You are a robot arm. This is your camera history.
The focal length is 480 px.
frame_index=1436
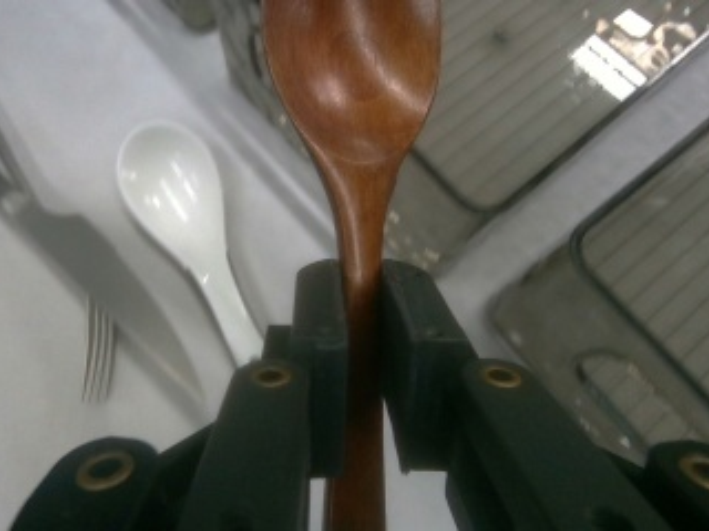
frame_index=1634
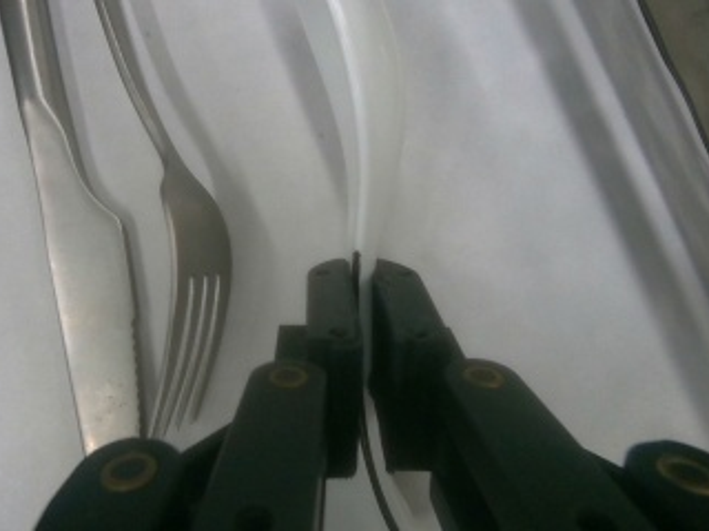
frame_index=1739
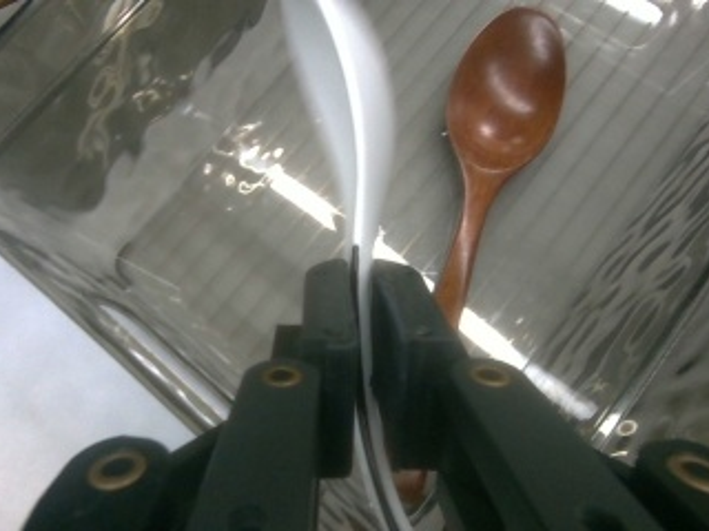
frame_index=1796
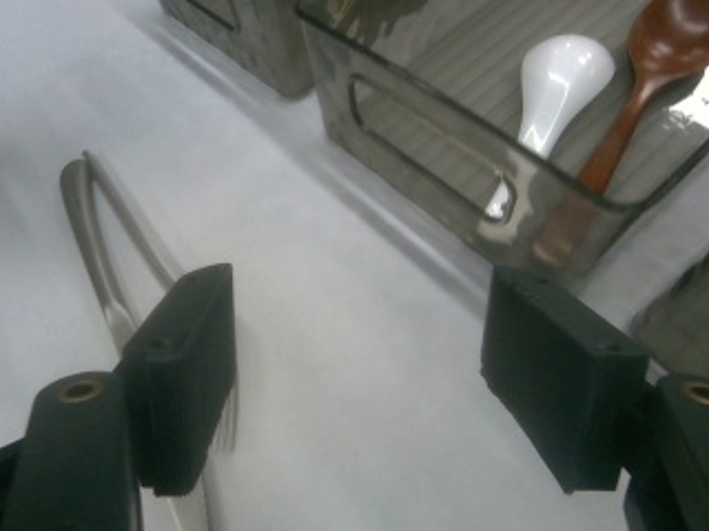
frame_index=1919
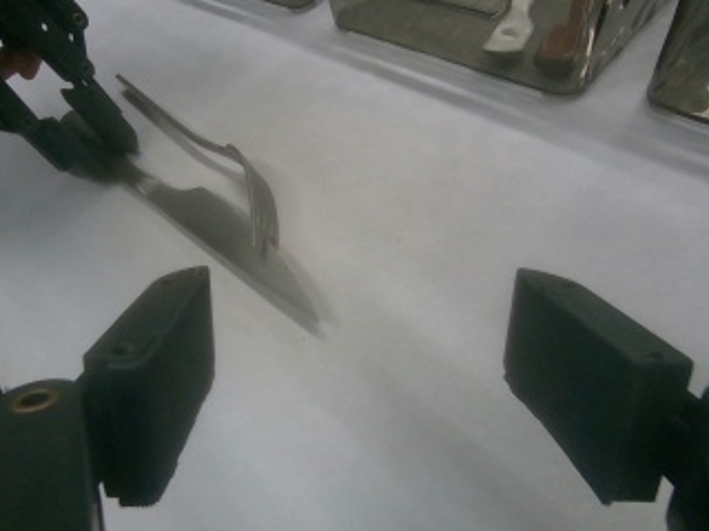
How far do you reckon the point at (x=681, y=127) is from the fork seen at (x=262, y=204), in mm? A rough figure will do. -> 173
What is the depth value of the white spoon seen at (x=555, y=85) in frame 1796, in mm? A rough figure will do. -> 239
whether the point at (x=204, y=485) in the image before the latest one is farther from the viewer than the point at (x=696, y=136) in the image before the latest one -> no
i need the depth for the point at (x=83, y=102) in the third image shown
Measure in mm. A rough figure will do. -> 132
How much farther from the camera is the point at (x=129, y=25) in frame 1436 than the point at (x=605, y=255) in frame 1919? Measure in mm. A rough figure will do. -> 76
